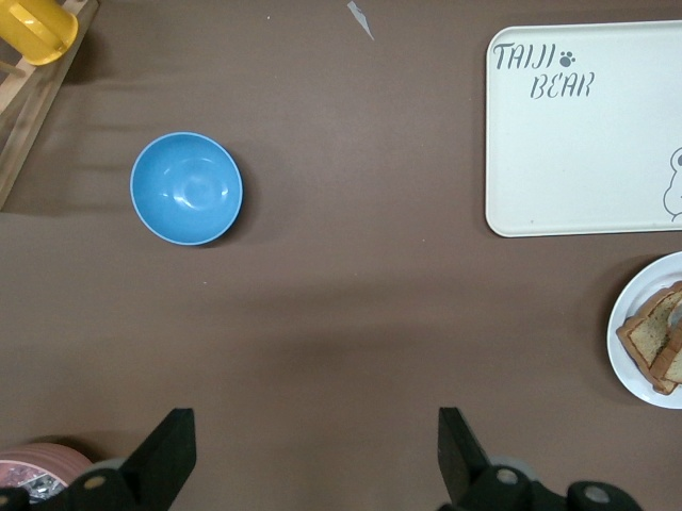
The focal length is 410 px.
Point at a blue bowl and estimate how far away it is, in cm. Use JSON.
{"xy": [185, 180], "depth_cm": 52.8}
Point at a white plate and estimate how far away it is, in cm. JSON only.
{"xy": [583, 112], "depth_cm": 53.6}
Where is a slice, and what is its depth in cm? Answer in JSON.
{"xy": [643, 334], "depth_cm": 54.0}
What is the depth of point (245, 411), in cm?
58.3
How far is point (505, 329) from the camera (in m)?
0.573
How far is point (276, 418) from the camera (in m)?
0.585
